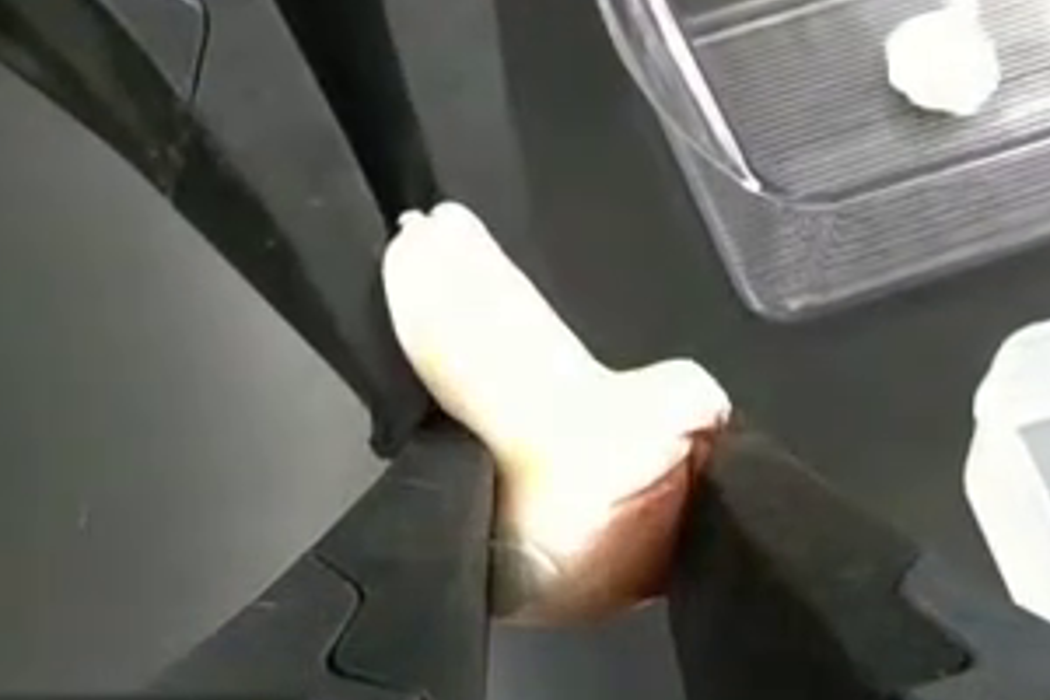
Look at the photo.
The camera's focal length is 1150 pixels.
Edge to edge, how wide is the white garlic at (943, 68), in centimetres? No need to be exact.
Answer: About 4 centimetres, judging by the image.
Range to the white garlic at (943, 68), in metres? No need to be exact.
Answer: 0.41 metres from the camera.
